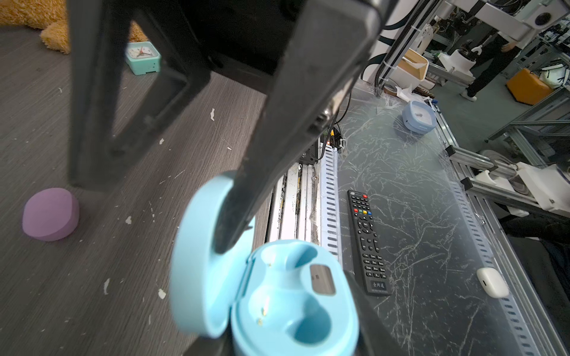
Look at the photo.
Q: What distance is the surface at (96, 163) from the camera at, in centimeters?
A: approx. 7.0 cm
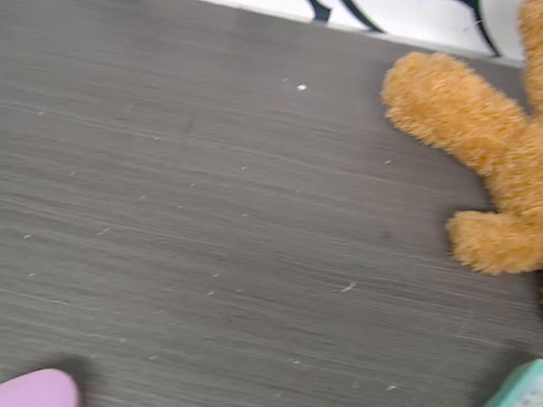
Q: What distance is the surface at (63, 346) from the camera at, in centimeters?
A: approx. 29.7 cm
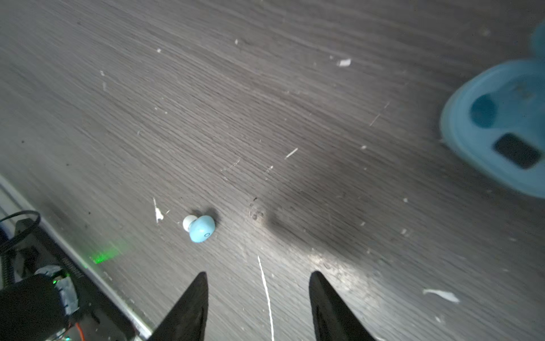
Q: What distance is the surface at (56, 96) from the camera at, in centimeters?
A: approx. 19.4 cm
